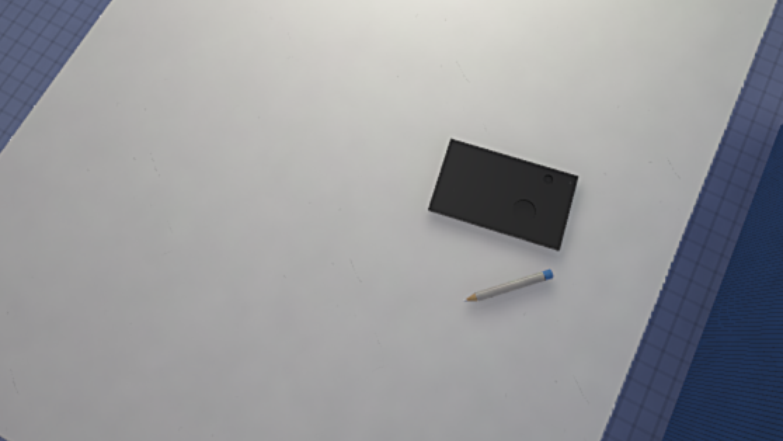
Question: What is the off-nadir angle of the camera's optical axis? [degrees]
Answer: 11°

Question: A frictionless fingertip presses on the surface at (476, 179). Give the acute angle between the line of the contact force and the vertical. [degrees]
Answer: 0°

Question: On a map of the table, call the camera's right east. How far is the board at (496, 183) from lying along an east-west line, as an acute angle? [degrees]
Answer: 18°

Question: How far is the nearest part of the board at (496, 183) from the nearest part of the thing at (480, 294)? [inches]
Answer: 1 inch

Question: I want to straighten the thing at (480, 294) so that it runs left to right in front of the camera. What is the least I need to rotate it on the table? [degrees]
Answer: 16°

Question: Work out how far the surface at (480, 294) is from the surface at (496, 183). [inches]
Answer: 5 inches

